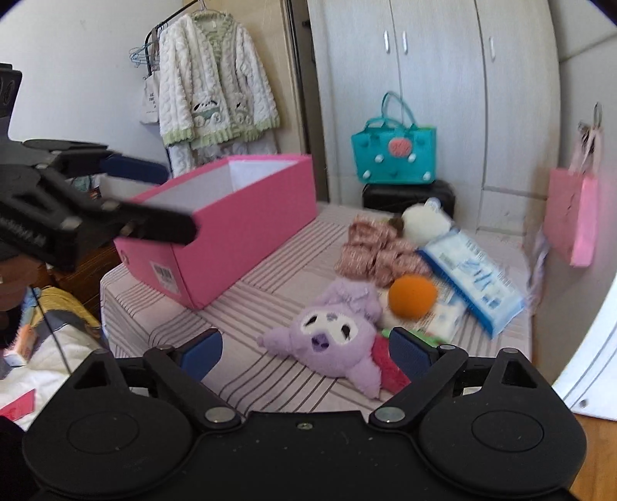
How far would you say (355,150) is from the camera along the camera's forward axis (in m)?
0.979

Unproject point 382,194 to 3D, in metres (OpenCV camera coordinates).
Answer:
(0.283, -0.267, 0.989)

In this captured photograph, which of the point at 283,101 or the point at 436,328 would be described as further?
the point at 283,101

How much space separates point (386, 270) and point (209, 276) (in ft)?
0.646

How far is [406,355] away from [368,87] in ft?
3.868

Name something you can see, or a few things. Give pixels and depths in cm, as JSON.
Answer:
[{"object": "open pink box", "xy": [239, 216], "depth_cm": 34.4}, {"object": "white plush", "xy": [422, 224], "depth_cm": 32.4}, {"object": "robe", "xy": [212, 85], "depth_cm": 96.3}, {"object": "purple plush", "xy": [332, 335], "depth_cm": 22.3}, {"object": "orange ball", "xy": [411, 297], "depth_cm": 24.0}, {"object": "blue-white wipes pack", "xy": [472, 270], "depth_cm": 27.6}]

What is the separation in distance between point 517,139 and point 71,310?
1806 mm

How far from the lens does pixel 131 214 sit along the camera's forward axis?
10.7cm

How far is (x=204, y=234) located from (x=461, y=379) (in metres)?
0.287

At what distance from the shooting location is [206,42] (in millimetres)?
872

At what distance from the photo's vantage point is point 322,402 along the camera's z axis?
0.209 meters

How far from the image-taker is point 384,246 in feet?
1.012

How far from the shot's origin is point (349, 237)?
0.327 m

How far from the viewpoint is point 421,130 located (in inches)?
35.06

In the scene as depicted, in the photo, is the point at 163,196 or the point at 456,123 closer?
the point at 163,196

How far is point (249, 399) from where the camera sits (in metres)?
0.216

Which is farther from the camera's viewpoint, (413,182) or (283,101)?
(283,101)

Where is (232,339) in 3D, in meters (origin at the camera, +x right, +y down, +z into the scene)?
(-0.071, 0.072, 0.278)
